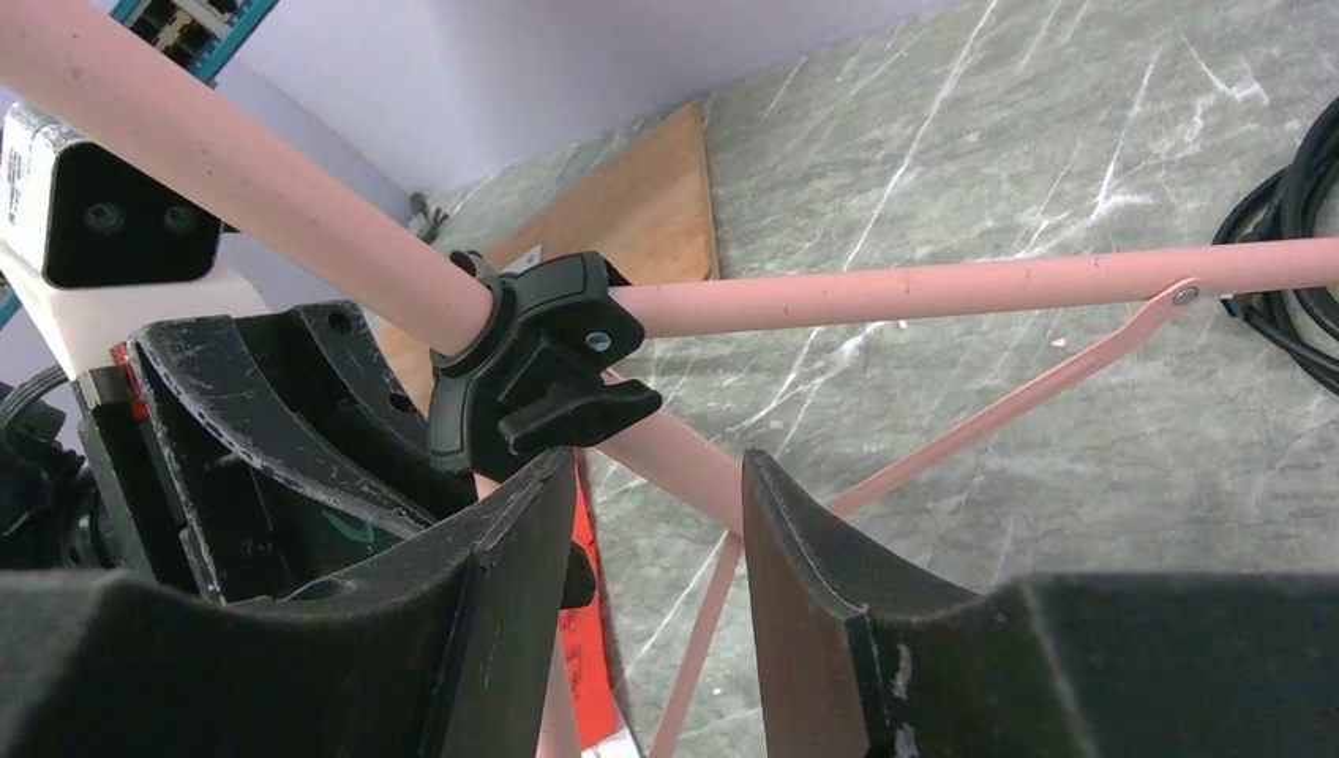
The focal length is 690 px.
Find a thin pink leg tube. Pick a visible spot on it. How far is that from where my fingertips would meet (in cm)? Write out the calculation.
Where the fingertips would meet: at (655, 462), depth ≈ 14.9 cm
Thin pink leg tube: at (722, 307), depth ≈ 16.5 cm
Ahead = object depth - fingertip depth = 16.5 - 14.9 = 1.6 cm
Right of the fingertips ≈ 1.5 cm
Down from the fingertips ≈ -3.5 cm
Straight-line distance = √(ahead² + right² + down²) = √(1.6² + 1.5² + (-3.5)²) = 4.1 cm
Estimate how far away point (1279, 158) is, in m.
0.279
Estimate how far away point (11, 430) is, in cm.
19.5
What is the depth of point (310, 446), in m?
0.171
